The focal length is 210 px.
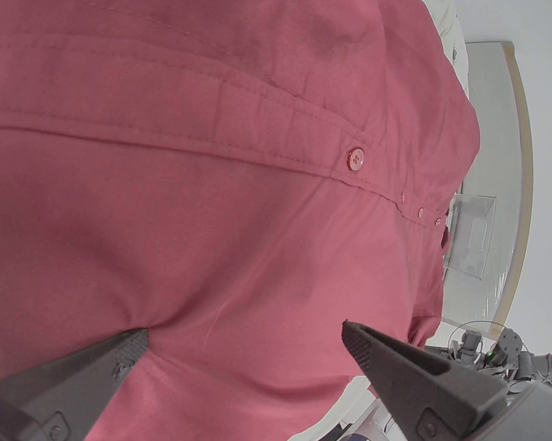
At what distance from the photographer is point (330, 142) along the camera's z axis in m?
0.10

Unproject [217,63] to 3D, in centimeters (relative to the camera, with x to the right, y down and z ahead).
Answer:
(-1.7, -5.2, 5.8)

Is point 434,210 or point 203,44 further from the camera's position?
point 434,210

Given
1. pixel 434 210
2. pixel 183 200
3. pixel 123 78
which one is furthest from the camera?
pixel 434 210

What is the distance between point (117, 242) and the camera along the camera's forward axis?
54mm

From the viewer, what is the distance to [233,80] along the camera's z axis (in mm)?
63

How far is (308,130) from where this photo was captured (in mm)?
88

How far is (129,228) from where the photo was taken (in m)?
0.06

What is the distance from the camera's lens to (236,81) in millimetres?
64

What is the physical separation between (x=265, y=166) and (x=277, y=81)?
0.03 m

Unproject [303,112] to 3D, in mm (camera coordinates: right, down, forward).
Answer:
(13, -45, 84)

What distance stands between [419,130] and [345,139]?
143mm

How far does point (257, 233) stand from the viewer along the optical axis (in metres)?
0.09

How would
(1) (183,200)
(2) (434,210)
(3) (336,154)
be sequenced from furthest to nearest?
1. (2) (434,210)
2. (3) (336,154)
3. (1) (183,200)

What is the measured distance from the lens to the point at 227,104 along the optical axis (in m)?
0.07

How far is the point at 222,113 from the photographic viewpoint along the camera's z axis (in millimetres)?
64

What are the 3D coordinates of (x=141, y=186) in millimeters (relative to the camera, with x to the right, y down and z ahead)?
(-40, -11, 56)

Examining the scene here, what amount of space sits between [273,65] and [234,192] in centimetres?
5.1

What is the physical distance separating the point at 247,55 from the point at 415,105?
18.3 cm

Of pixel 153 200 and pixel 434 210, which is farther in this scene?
pixel 434 210

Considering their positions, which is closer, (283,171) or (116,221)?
(116,221)

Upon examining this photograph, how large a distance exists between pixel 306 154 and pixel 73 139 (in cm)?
8.5

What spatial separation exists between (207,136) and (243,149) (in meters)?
0.01
